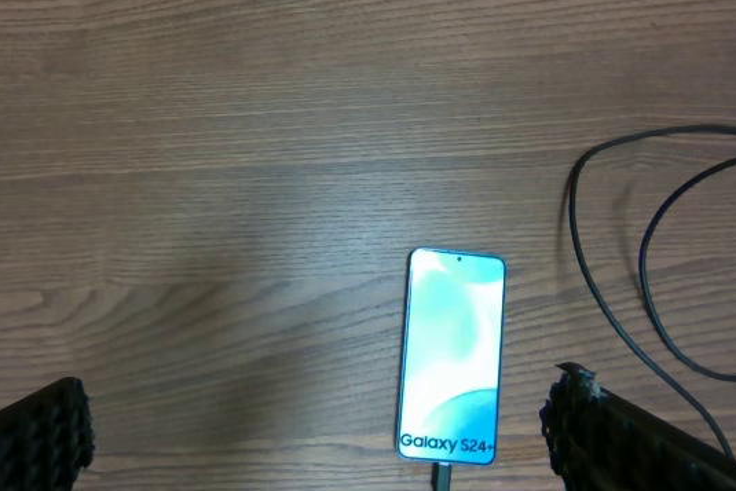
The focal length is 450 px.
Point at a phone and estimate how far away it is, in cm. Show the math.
Pixel: (451, 347)
Endpoints: (445, 463), (458, 253)
Apparent size = √((458 − 445)² + (463 − 253)²) = 210 px
Actual size ≈ 15.8 cm
Depth = focal length × actual size ÷ apparent size = 450 × 15.8 ÷ 210 = 33.9 cm
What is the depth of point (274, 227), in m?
0.353
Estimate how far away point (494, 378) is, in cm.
34.0
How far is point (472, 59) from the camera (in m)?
0.374
